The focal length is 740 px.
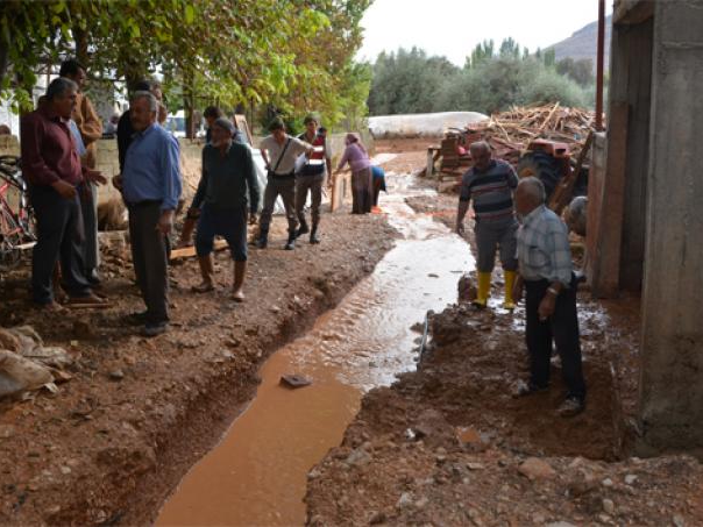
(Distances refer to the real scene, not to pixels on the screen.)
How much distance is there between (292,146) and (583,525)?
24.0ft

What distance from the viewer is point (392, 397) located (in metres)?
5.52

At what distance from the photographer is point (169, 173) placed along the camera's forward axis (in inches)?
216

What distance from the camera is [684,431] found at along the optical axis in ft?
12.7

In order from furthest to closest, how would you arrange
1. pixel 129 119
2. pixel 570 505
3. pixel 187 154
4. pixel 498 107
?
pixel 498 107
pixel 187 154
pixel 129 119
pixel 570 505

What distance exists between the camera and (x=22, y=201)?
7.69m

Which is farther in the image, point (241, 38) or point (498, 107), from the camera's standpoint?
point (498, 107)

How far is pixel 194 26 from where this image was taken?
6.52 metres

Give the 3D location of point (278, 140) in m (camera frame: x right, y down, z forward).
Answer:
(-0.97, -1.65, 9.82)

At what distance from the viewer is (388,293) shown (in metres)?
9.05

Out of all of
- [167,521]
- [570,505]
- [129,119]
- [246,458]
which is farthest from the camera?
[129,119]

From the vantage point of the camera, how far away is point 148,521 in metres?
4.08

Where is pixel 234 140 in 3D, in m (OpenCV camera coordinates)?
(-1.13, -1.19, 7.06)

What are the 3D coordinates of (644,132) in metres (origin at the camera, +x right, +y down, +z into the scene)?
(2.56, -1.15, 6.66)

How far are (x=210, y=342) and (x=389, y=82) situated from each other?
3617 cm

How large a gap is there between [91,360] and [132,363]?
0.92 feet

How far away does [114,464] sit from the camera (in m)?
3.99

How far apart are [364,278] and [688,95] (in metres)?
6.45

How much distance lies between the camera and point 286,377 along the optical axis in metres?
6.11

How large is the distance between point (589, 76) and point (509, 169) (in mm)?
45789

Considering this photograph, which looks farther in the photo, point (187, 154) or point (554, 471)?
point (187, 154)

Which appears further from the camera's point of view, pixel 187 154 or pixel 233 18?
pixel 187 154

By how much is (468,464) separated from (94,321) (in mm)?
3424
